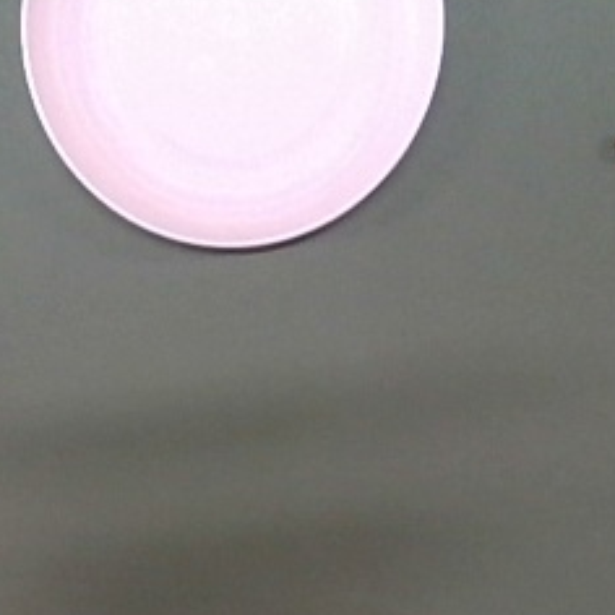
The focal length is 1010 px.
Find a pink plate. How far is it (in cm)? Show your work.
Location: (233, 1)
Edges: (22, 23), (441, 23)
Size in the image = 441 - 22 = 419 px
Physical size: about 19.4 cm
Depth = focal length * physical size / size in the image = 1010 * 19.4 / 419 = 46.8 cm
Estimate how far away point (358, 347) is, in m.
0.521
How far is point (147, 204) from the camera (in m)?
0.493
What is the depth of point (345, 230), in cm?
50.7
